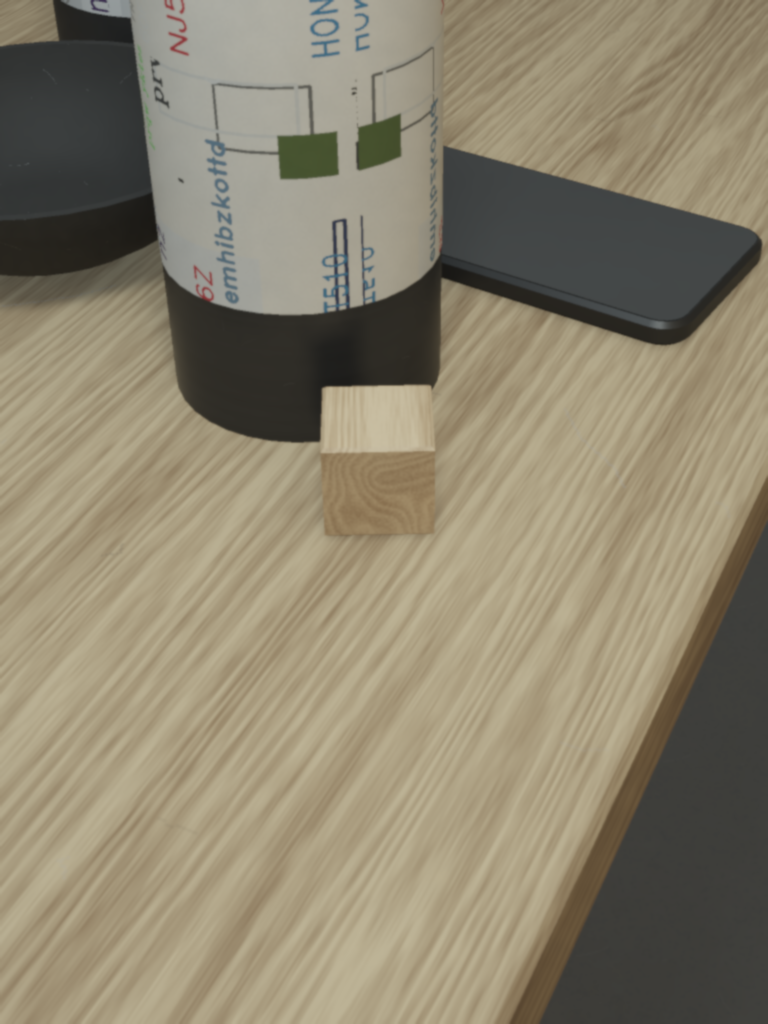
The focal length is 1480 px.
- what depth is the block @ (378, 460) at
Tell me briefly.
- I'd say 35.1 cm.
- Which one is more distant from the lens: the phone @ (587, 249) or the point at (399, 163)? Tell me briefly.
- The phone @ (587, 249) is farther.
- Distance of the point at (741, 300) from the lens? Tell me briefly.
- 45.0 cm from the camera.
